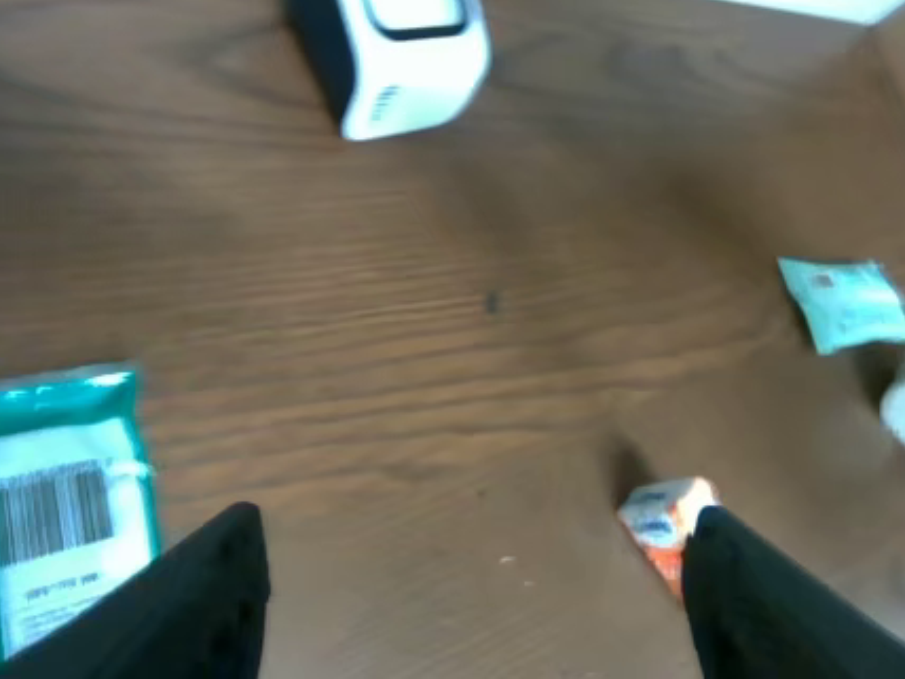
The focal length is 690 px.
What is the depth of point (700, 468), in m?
0.454
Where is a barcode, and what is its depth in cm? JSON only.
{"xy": [53, 512], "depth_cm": 25.0}
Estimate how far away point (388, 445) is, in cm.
34.6
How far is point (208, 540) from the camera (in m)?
0.081
